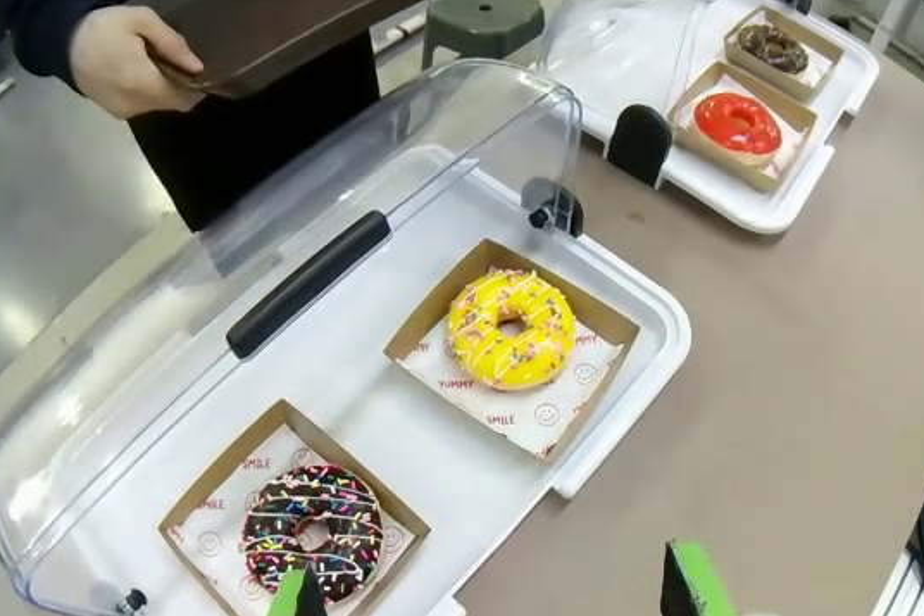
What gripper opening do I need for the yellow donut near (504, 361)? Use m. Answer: About 0.091 metres across.
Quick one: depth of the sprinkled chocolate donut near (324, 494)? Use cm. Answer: 38.4 centimetres.
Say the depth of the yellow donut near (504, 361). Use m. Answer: 0.434 metres or so.
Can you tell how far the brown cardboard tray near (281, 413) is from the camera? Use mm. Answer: Estimated at 430 millimetres.
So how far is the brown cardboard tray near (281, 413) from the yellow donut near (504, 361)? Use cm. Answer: It comes to 16.2 centimetres.
